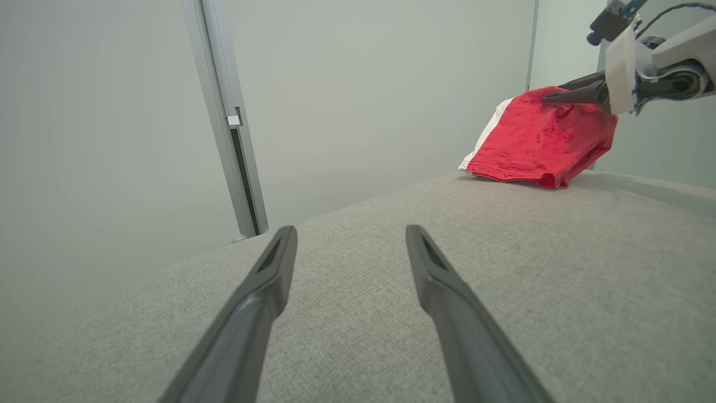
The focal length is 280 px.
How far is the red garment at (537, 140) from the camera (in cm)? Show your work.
Real span: about 14.8 cm
Endpoints: (498, 122), (588, 165)
Span in the image = sqrt((588 - 498)^2 + (165 - 122)^2) = 100 px
Distance from the camera = focal length * real span / span in the image = 280 * 14.8 / 100 = 41.4 cm
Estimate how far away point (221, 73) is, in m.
0.494
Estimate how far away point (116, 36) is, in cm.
40.0
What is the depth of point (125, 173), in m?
0.457
